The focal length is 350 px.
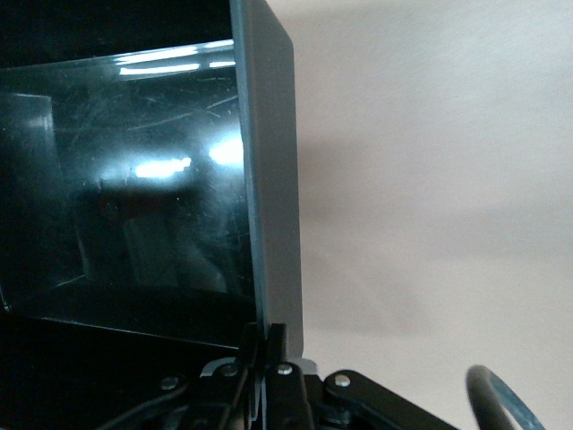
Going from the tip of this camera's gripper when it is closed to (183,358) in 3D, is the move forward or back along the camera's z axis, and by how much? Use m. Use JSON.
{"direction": "forward", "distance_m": 0.095}

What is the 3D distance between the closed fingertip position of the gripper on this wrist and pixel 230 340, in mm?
119

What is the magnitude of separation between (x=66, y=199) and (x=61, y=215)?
0.017 metres

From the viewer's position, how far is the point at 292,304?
19.8 cm

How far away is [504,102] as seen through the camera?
0.797 feet

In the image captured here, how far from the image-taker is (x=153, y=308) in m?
0.294

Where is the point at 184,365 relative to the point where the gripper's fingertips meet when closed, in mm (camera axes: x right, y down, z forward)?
(-65, 49, 87)

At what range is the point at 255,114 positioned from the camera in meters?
0.121

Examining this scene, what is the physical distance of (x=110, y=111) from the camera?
0.257m

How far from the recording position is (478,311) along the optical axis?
290 millimetres

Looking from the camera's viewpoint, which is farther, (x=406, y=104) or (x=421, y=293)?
(x=421, y=293)

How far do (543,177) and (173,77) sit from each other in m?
0.275

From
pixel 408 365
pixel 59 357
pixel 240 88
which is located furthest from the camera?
pixel 408 365

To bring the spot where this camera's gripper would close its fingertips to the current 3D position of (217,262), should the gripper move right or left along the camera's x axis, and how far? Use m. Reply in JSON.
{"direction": "left", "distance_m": 0.045}

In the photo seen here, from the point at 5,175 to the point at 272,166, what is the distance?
0.277 meters

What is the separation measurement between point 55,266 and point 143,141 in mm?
152

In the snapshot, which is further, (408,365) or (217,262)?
(408,365)

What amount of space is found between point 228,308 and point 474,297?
20.3cm

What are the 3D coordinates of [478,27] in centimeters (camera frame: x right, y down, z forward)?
(13.0, -12.9, 23.4)

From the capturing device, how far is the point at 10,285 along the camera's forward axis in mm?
318

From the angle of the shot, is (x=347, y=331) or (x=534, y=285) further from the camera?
(x=347, y=331)

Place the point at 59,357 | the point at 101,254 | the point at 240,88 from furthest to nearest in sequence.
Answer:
the point at 101,254 > the point at 59,357 > the point at 240,88

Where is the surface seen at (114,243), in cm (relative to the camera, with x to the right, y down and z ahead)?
(-14.7, 2.3, 28.9)

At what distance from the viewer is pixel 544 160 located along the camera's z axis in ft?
0.811

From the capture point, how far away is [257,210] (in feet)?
0.423

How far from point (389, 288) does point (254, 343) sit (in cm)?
19.2

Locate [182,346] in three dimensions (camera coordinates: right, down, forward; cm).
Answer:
(-8.5, 10.3, 27.5)
